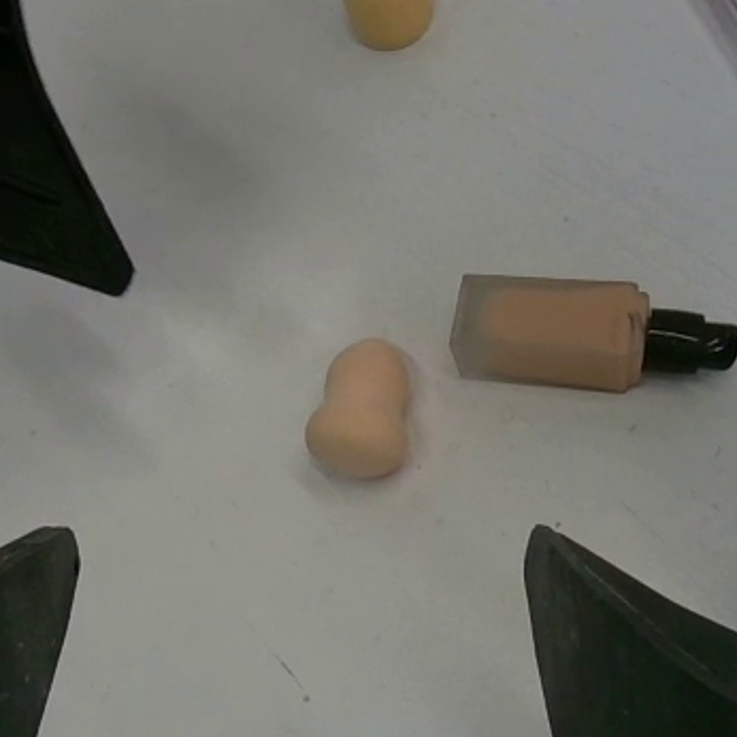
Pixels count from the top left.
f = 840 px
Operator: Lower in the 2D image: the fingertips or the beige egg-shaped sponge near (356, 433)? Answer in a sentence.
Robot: In the 2D image, the fingertips appear lower than the beige egg-shaped sponge near (356, 433).
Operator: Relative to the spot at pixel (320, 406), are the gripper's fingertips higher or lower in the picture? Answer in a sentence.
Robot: The gripper's fingertips are lower in the picture.
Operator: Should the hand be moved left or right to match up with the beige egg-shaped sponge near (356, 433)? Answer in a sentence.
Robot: To bring the tool in line with the beige egg-shaped sponge near (356, 433), nudge it right.
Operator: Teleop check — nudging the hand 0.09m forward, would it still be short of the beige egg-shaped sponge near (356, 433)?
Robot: Yes.
